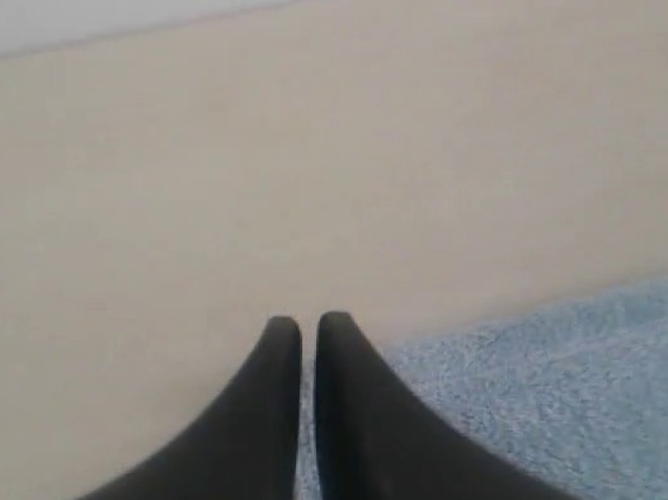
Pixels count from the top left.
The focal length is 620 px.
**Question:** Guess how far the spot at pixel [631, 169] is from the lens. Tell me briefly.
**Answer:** From the viewpoint of this photo, the spot at pixel [631, 169] is 0.316 metres away.

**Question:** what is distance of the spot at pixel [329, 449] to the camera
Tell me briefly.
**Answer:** From the lens, the spot at pixel [329, 449] is about 0.095 metres away.

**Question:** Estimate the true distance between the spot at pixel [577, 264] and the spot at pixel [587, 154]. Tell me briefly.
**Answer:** Straight-line distance, the spot at pixel [577, 264] to the spot at pixel [587, 154]: 0.064 metres.

